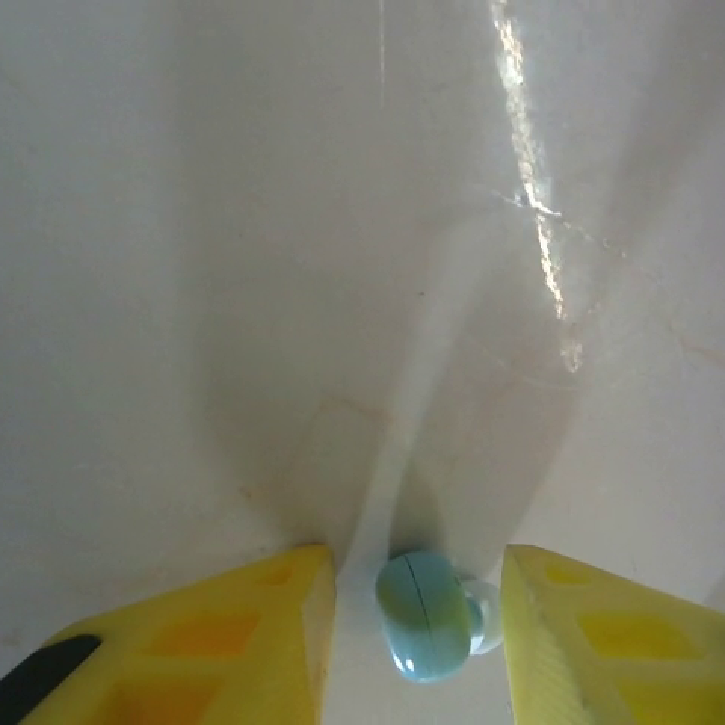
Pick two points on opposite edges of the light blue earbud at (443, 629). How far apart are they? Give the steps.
Actual size ≈ 1.7 cm
Edges: (427, 554), (453, 672)
Size in the image = sqrt((453 - 427)^2 + (672 - 554)^2) = 121 px
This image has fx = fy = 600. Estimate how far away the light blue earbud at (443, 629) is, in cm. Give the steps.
Distance from the camera = focal length * actual size / size in the image = 600 * 1.7 / 121 = 8.4 cm
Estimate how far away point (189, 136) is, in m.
0.063
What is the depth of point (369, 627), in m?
0.101
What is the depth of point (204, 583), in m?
0.077
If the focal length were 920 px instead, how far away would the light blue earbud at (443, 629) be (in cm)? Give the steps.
Distance from the camera = focal length * actual size / size in the image = 920 * 1.7 / 121 = 12.9 cm
